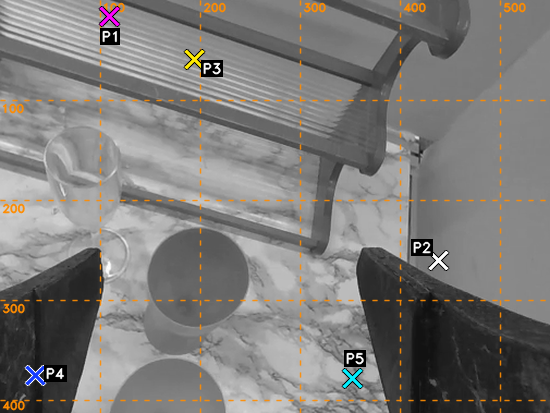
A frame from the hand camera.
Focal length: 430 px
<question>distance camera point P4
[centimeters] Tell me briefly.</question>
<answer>The camera is 9.7 cm from point P4.</answer>
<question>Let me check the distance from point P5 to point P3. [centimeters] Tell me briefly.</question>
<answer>They're about 43.7 cm apart.</answer>
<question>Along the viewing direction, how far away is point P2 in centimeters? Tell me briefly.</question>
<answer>Its depth is about 61.3 cm.</answer>
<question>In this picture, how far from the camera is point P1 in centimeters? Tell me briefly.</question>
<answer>I'd estimate 50.5 cm.</answer>
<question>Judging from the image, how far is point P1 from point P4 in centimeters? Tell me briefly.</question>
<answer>Looks like 51.1 cm.</answer>
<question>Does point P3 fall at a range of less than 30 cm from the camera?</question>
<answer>nope</answer>
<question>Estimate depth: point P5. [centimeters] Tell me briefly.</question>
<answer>Roughly 50.8 cm.</answer>
